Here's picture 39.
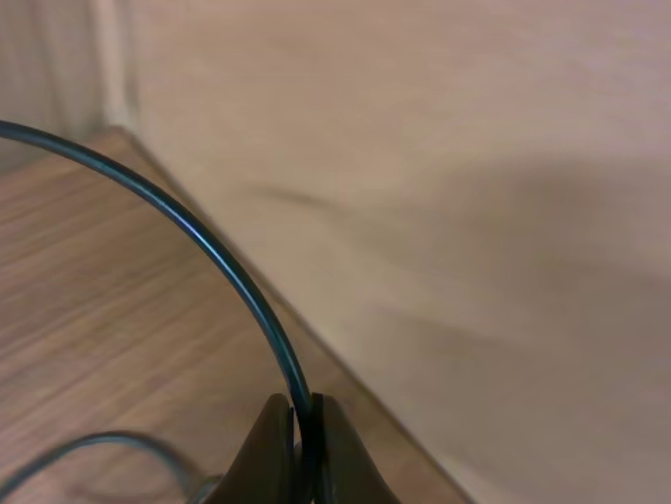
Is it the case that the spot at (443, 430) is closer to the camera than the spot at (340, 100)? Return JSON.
{"result": false}
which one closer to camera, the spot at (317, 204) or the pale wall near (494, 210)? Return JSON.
{"result": "pale wall near (494, 210)"}
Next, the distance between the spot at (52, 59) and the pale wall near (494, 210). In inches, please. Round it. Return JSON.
{"result_in": 11}
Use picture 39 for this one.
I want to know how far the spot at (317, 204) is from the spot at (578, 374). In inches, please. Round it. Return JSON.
{"result_in": 5}
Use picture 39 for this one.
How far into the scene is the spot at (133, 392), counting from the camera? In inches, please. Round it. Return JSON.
{"result_in": 10}
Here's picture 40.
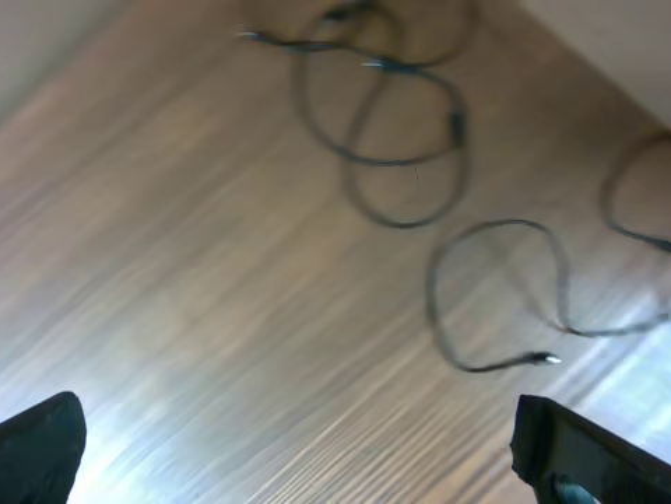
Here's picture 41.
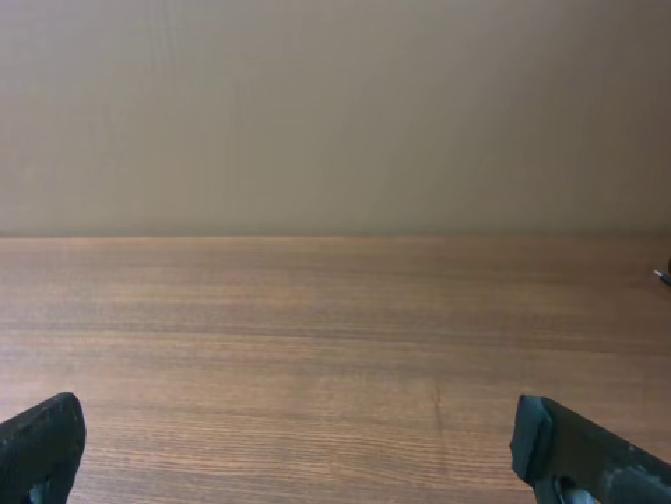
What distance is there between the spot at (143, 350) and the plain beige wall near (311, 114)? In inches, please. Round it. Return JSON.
{"result_in": 14}
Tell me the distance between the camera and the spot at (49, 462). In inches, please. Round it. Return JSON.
{"result_in": 3}
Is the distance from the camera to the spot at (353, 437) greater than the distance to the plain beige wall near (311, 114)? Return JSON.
{"result": false}
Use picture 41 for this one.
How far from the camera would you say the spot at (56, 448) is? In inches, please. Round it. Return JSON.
{"result_in": 3}
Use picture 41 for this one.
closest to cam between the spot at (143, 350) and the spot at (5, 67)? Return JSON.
{"result": "spot at (143, 350)"}
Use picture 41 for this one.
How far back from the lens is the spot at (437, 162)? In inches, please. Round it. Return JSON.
{"result_in": 24}
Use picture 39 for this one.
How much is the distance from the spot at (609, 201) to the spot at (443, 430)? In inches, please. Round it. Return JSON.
{"result_in": 6}
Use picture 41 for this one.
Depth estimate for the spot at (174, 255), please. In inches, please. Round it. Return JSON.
{"result_in": 23}
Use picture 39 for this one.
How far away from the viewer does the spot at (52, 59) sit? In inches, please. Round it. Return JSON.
{"result_in": 11}
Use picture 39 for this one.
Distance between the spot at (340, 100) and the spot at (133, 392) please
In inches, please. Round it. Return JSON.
{"result_in": 7}
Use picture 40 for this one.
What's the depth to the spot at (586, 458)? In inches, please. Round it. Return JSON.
{"result_in": 3}
